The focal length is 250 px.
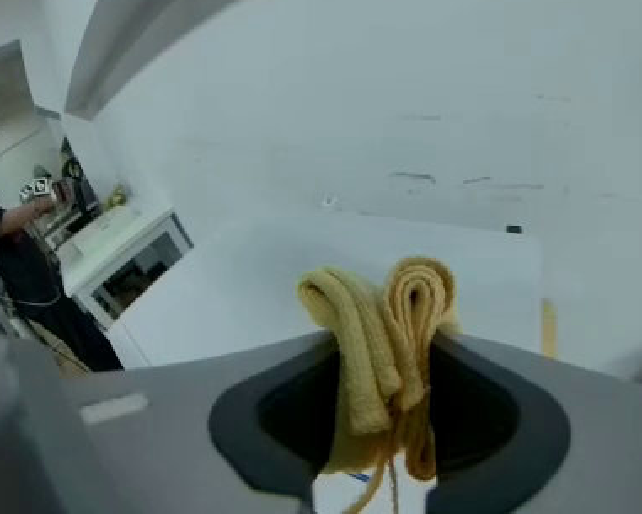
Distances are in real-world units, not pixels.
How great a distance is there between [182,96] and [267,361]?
2.601 feet

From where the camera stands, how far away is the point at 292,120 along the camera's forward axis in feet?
1.461

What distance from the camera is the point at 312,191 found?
54.0cm

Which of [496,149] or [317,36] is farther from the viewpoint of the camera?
[317,36]

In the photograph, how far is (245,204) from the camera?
0.750 meters

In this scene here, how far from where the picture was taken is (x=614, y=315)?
294 millimetres

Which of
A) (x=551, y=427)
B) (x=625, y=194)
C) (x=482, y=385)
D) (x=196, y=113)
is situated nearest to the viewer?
(x=551, y=427)

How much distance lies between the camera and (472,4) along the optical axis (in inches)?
6.52

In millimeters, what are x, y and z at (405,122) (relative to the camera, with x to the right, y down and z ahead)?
(116, -196, 322)

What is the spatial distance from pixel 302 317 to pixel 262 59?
0.446 metres

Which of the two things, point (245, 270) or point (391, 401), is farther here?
point (245, 270)

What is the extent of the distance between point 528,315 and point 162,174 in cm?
128.9

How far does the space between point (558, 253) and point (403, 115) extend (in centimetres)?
34.2

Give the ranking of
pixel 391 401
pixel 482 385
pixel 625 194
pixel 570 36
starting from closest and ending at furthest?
pixel 482 385
pixel 391 401
pixel 570 36
pixel 625 194

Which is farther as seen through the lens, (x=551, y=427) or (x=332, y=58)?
(x=332, y=58)

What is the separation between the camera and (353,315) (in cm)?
9.2

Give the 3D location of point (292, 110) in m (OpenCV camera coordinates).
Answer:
(-0.064, -0.264, 0.431)

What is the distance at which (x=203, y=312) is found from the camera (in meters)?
0.287

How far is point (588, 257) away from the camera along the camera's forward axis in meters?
0.267

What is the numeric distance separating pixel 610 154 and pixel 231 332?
48.7cm

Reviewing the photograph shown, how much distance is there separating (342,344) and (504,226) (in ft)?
1.235

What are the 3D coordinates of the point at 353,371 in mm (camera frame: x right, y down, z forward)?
(10, 40, 88)

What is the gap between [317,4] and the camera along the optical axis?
0.888ft
